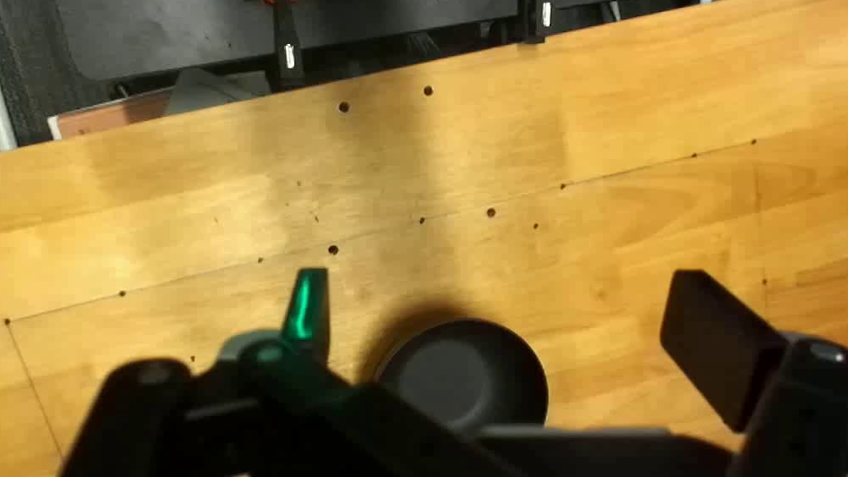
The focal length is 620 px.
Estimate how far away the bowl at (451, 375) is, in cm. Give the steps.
Real span ~ 15.7 cm
Edges: (407, 340), (546, 414)
Span in pixels = sqrt((546 - 407)**2 + (414 - 340)**2) = 157 px
Depth = focal length * real span / span in pixels = 620 * 15.7 / 157 = 62.0 cm
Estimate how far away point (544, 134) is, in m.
0.62
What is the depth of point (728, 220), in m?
0.66
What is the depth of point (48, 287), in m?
0.57
